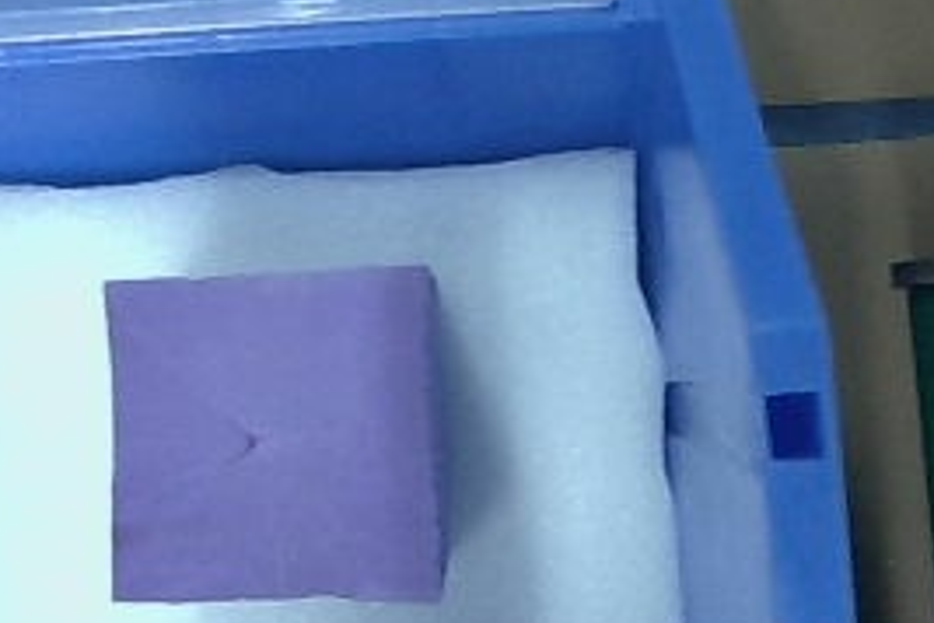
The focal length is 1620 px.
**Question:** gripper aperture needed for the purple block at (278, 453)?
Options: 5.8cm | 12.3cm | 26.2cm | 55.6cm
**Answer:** 5.8cm

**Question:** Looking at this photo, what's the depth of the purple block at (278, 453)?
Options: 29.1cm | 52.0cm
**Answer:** 29.1cm

